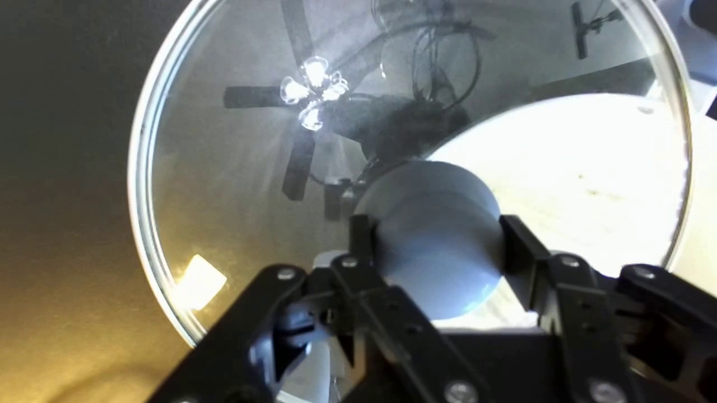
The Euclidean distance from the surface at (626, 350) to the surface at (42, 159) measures 16.0 inches.
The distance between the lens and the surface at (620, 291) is 4.7 inches.
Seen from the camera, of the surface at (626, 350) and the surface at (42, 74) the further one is the surface at (42, 74).
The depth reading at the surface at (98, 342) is 14.3 inches.
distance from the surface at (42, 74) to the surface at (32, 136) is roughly 2.0 inches
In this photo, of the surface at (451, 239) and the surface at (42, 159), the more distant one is the surface at (42, 159).
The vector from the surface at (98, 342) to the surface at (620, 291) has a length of 16.0 inches.
